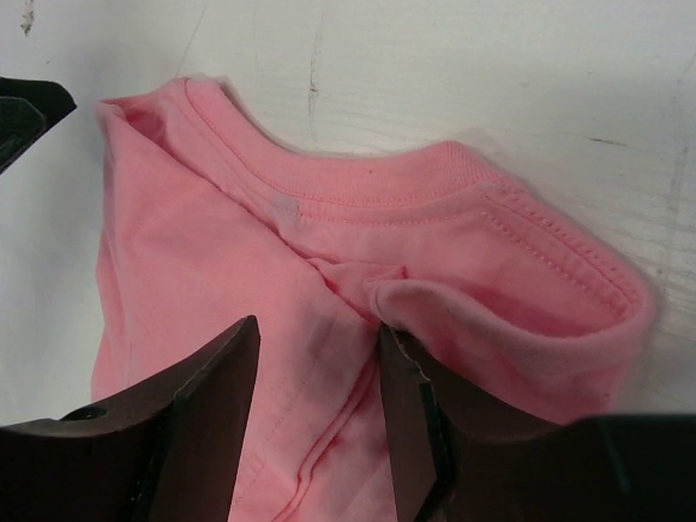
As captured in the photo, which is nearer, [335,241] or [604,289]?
[604,289]

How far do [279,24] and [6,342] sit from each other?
45.0 cm

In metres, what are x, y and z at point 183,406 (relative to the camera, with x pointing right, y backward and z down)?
(-0.028, -0.079, 0.025)

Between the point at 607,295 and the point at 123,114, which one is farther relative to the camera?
the point at 123,114

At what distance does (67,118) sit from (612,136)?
1.191 ft

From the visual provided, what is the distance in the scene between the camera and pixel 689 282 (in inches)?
3.87

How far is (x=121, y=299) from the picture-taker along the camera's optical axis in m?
0.242

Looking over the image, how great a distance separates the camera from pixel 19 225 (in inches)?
16.63

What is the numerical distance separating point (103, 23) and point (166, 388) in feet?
0.988

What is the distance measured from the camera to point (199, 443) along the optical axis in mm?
87

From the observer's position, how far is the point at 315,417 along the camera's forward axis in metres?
0.154

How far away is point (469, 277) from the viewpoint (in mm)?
126

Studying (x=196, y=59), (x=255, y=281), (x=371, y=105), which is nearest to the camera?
(x=371, y=105)

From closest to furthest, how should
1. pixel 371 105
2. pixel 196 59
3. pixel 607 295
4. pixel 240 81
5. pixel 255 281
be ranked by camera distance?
pixel 607 295 → pixel 371 105 → pixel 255 281 → pixel 240 81 → pixel 196 59

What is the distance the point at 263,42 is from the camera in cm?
19.3

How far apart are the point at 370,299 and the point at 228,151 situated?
0.324 ft

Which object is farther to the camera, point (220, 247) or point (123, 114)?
point (123, 114)

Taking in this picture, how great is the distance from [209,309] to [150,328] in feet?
0.144

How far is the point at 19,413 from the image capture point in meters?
0.425

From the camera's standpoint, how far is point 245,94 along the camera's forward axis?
0.656 feet

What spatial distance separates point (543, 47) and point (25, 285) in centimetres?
45.3

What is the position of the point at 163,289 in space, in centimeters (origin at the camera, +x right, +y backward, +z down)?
(-8.5, -21.5, 1.3)

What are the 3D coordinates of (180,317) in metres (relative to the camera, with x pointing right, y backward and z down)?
(-0.075, -0.209, 0.025)
